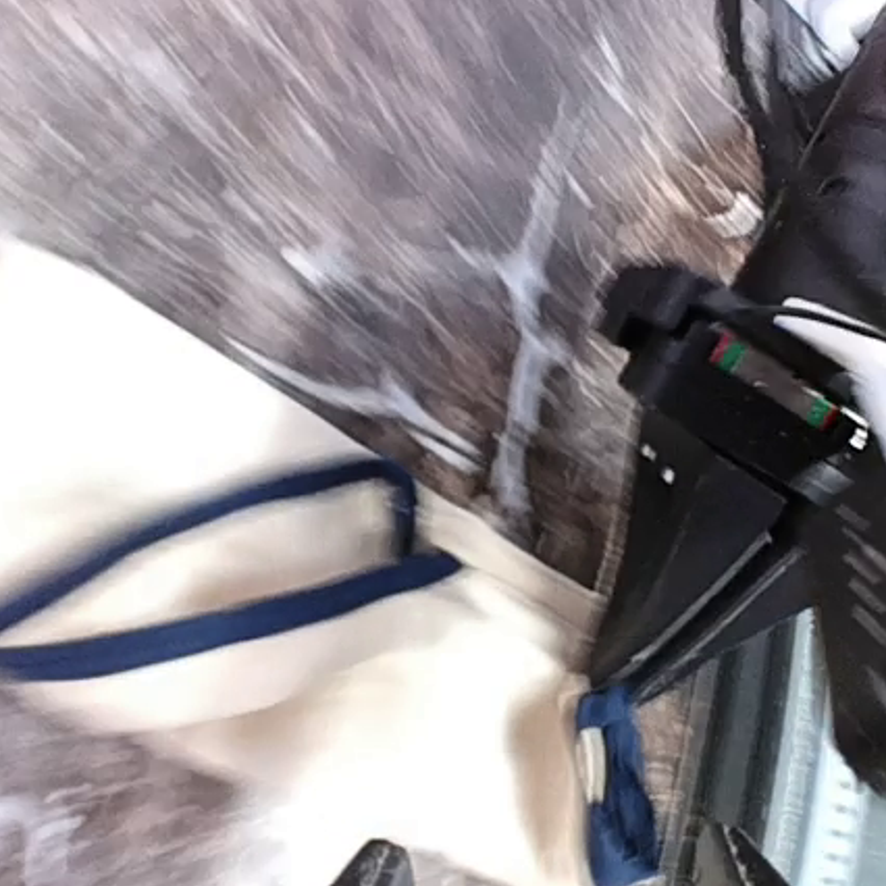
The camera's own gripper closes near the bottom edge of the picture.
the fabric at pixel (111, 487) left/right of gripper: Left.
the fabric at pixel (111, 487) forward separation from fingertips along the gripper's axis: 63 mm.
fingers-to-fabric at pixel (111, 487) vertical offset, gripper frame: Up 31 mm.
